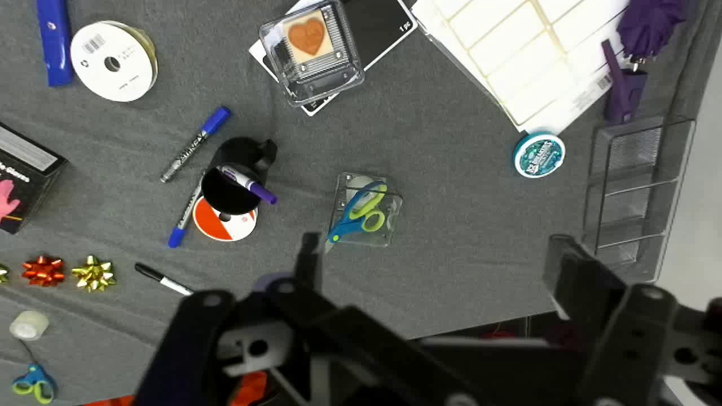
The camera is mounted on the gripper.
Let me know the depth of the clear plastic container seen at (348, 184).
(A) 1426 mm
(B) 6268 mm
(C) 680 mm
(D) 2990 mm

(C)

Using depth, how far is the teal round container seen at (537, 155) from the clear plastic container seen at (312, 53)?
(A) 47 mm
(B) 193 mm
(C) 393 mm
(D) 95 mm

(C)

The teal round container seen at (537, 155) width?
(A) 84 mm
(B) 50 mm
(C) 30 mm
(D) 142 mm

(A)

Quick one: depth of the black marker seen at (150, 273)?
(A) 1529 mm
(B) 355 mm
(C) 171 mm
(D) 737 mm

(D)

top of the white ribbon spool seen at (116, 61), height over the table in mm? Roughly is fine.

18 mm

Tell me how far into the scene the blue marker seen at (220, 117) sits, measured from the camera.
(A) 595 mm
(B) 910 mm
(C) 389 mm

(A)

